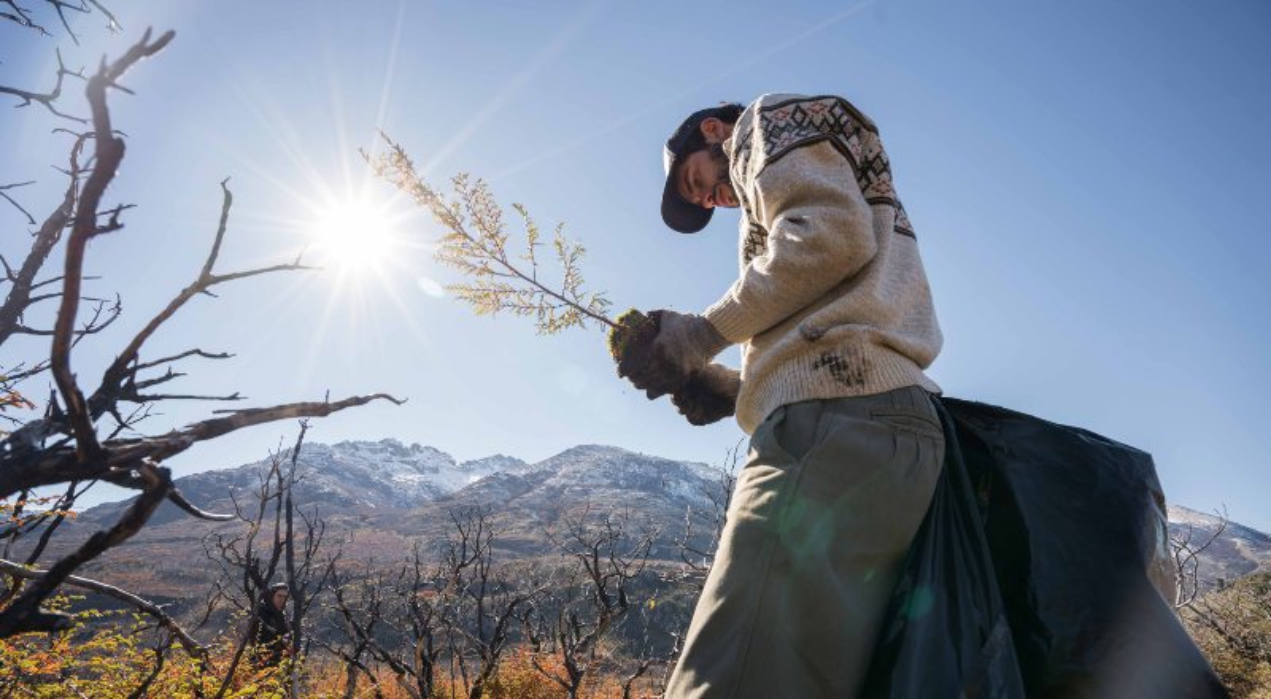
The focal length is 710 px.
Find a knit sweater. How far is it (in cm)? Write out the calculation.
Location: (822, 261)
Opposite edges: (796, 96), (838, 394)
Size in the image = sqrt((838 - 796)^2 + (394 - 96)^2) = 301 px
Real size: about 57.3 cm
Depth = focal length * real size / size in the image = 710 * 57.3 / 301 = 135.2 cm
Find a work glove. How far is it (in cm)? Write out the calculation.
Location: (666, 350)
Opposite edges: (618, 367), (717, 331)
Size in the image = sqrt((717 - 618)^2 + (367 - 331)^2) = 105 px
Real size: about 23.6 cm
Depth = focal length * real size / size in the image = 710 * 23.6 / 105 = 159.6 cm
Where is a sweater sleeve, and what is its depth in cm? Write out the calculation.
Location: (798, 240)
Opposite edges: (741, 342), (844, 158)
Size in the image = sqrt((844 - 741)^2 + (342 - 158)^2) = 211 px
Real size: about 39.4 cm
Depth = focal length * real size / size in the image = 710 * 39.4 / 211 = 132.6 cm
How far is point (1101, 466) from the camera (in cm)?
114.8
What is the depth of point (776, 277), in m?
1.32
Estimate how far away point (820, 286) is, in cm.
131.5
